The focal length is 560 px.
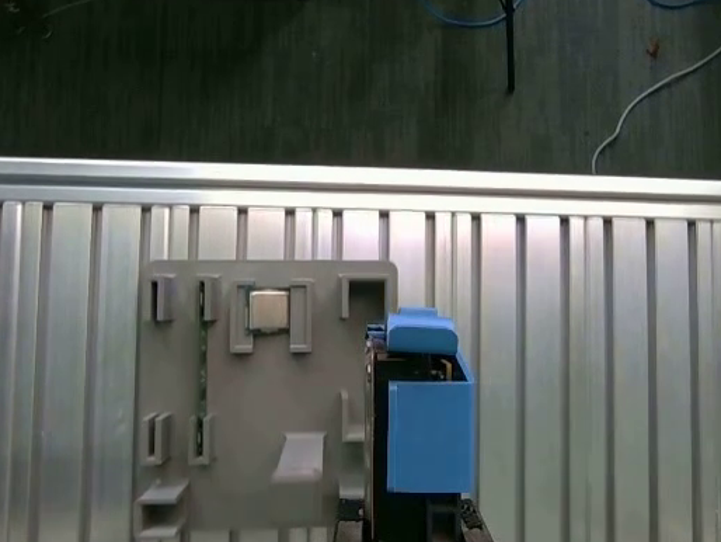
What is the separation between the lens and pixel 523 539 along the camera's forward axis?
459mm

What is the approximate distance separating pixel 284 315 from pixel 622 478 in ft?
1.056

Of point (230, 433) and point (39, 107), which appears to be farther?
point (39, 107)

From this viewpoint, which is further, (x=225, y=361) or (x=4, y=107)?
(x=4, y=107)

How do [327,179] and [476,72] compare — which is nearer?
[327,179]

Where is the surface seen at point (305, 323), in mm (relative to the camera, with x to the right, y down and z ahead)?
(-44, 43, 449)

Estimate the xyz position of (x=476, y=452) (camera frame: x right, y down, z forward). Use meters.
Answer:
(0.098, 0.154, 0.463)

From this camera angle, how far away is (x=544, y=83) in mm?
1332

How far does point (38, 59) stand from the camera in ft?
4.152

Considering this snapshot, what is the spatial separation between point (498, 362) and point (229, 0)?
116.9cm

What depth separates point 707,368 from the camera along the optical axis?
18.77 inches

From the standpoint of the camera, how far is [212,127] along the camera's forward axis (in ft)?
4.174

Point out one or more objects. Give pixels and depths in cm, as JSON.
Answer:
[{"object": "grey moulded fixture plate", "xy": [268, 399], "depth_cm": 44.8}, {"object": "ribbed metal table", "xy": [630, 385], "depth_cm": 47.3}]

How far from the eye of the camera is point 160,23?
4.223 ft

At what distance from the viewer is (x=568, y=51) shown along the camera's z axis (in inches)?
52.93

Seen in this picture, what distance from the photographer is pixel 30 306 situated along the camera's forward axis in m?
0.453

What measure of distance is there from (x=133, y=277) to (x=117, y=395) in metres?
0.096

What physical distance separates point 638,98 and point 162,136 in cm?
114.4
